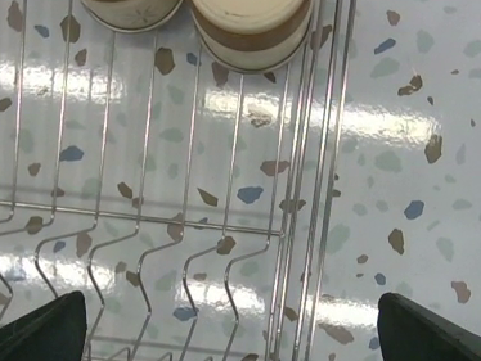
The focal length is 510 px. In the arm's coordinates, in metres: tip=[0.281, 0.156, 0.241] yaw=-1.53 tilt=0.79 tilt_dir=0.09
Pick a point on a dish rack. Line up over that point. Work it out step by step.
Dish rack: pixel (323, 186)
Where the gripper would land: (248, 241)
Error right in the image ≈ 0.054 m
Error up in the image ≈ 0.041 m
Image right, in the arm's axes = (cos(yaw), sin(yaw)) = (cos(-1.53), sin(-1.53)) = (0.041, -0.999)
Image up, in the arm's axes = (-sin(yaw), cos(yaw)) = (0.999, 0.041)
Move = error right × image right + error up × image up = 0.054 × (0.041, -0.999) + 0.041 × (0.999, 0.041) = (0.043, -0.052) m
New position = tip + move = (0.281, 0.156) + (0.043, -0.052) = (0.324, 0.104) m
Length of the move = √(0.043² + (-0.052)²) = 0.067 m
Already lined up (within 0.02 m)? 0.067 ≥ 0.02, so no
